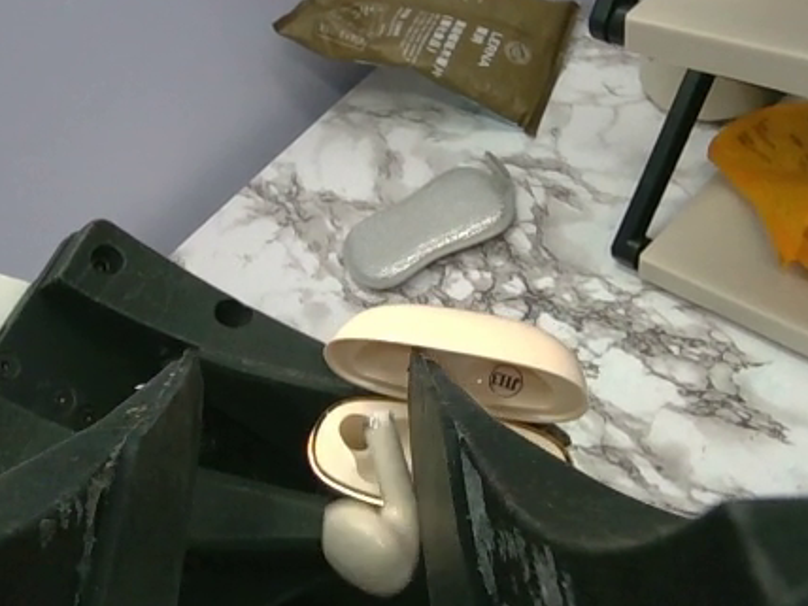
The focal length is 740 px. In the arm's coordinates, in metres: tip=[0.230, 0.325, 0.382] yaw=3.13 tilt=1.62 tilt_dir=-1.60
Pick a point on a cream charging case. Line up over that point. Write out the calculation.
Cream charging case: at (520, 372)
Going straight down, the gripper lands at: (329, 419)
Offset right in the image ≈ 0.042 m
Offset up in the image ≈ -0.001 m
Image right, in the arm's axes = (cos(yaw), sin(yaw)) = (cos(3.13), sin(3.13)) = (-1.000, 0.012)
Image up, in the arm's axes = (-sin(yaw), cos(yaw)) = (-0.012, -1.000)
Move = offset right × image right + offset up × image up = 0.042 × (-1.000, 0.012) + (-0.001) × (-0.012, -1.000) = (-0.042, 0.002) m
New position = tip + move = (0.230, 0.325) + (-0.042, 0.002) = (0.188, 0.327) m
Distance to move = √((-0.042)² + 0.002²) = 0.042 m
Lined up already (within 0.02 m)? 0.042 ≥ 0.02, so no
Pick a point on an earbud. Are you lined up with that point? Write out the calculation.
Earbud: at (372, 542)
Going straight down, the gripper lands at: (329, 419)
Offset right in the image ≈ 0.007 m
Offset up in the image ≈ -0.026 m
Image right, in the arm's axes = (cos(yaw), sin(yaw)) = (cos(3.13), sin(3.13)) = (-1.000, 0.012)
Image up, in the arm's axes = (-sin(yaw), cos(yaw)) = (-0.012, -1.000)
Move = offset right × image right + offset up × image up = 0.007 × (-1.000, 0.012) + (-0.026) × (-0.012, -1.000) = (-0.007, 0.026) m
New position = tip + move = (0.230, 0.325) + (-0.007, 0.026) = (0.223, 0.351) m
Distance to move = √((-0.007)² + 0.026²) = 0.027 m
Lined up (within 0.02 m)? 0.027 ≥ 0.02, so no
